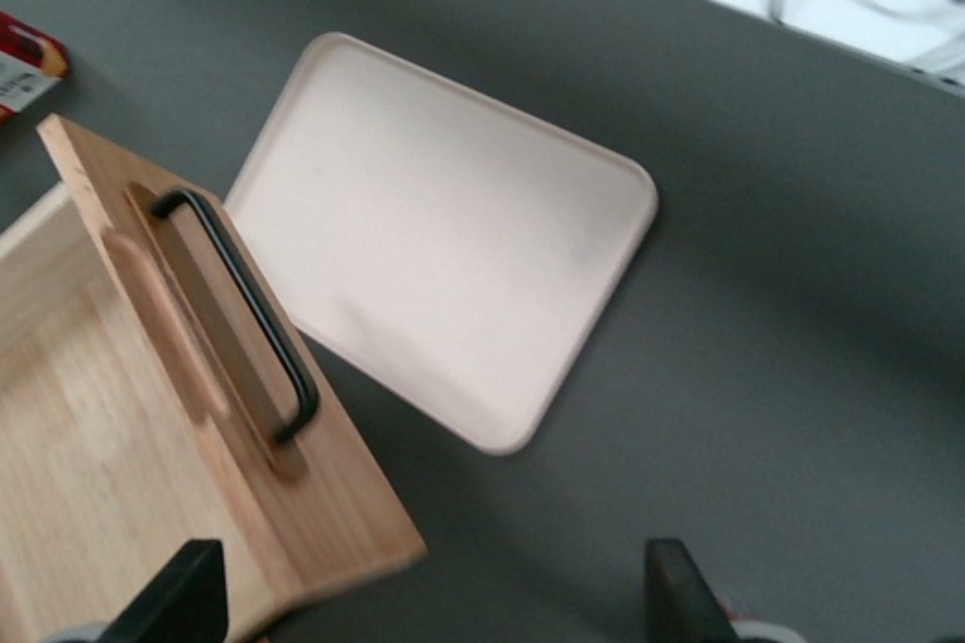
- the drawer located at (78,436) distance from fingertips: 38.3 centimeters
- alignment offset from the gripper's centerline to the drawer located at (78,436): 24.3 centimeters left, then 6.7 centimeters down
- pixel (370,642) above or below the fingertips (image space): below
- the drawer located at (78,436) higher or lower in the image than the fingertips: higher
